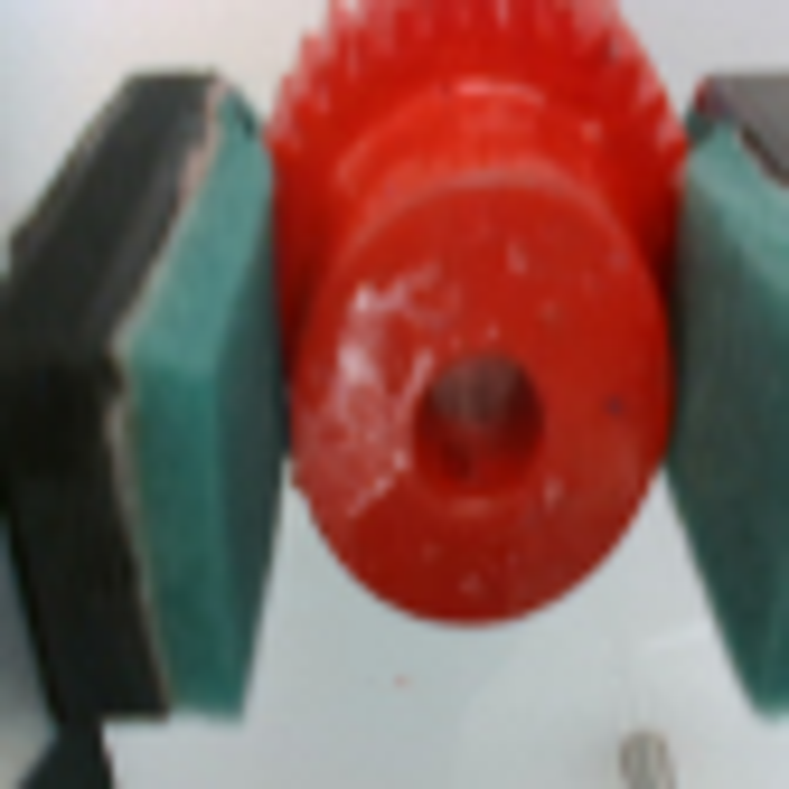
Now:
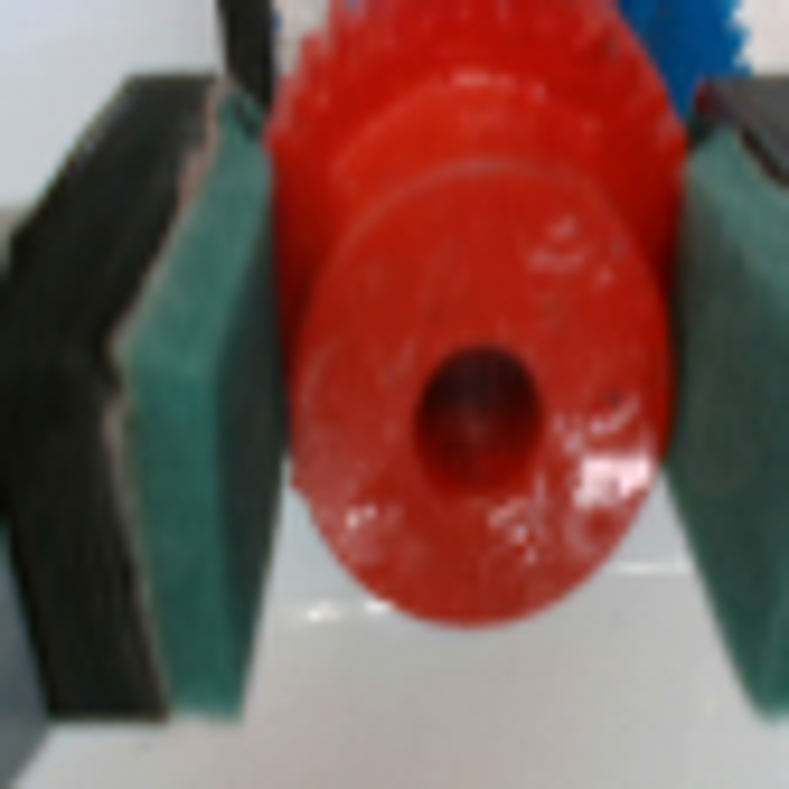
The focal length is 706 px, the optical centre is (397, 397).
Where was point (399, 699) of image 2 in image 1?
out of view
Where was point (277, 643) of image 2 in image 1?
out of view
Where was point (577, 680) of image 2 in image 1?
out of view
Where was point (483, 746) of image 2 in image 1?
out of view
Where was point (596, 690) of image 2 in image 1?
out of view
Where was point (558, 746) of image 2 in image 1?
out of view
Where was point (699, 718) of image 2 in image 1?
out of view
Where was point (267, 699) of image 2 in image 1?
out of view
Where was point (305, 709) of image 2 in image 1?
out of view
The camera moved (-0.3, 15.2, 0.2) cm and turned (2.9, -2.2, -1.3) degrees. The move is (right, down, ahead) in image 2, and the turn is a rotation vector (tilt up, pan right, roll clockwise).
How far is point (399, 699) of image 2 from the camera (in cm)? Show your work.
Match in image 1: out of view, so can't triangulate
Depth ≈ 33.2 cm
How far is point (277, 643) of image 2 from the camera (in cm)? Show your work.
Match in image 1: out of view, so can't triangulate
Depth ≈ 32.4 cm
